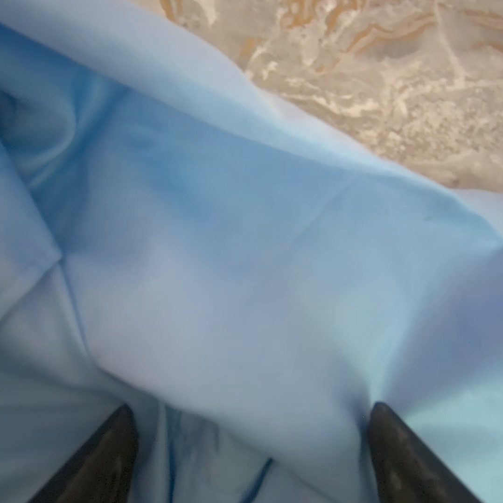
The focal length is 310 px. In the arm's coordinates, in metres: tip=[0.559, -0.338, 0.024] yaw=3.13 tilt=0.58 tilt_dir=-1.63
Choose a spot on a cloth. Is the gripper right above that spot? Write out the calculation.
Cloth: at (47, 249)
Going straight down, the gripper lands at: (252, 423)
Offset right in the picture ≈ -0.053 m
Offset up in the picture ≈ 0.047 m
Picture right, in the arm's axes = (cos(yaw), sin(yaw)) = (cos(3.13), sin(3.13)) = (-1.000, 0.012)
Picture up, in the arm's axes = (-sin(yaw), cos(yaw)) = (-0.012, -1.000)
Move = offset right * picture right + offset up * picture up = -0.053 * (-1.000, 0.012) + 0.047 * (-0.012, -1.000) = (0.052, -0.048) m
New position = tip + move = (0.559, -0.338) + (0.052, -0.048) = (0.611, -0.386) m
Length of the move = sqrt(0.052^2 + (-0.048)^2) = 0.071 m
Lined up (within 0.02 m)? 0.071 >= 0.02, so no
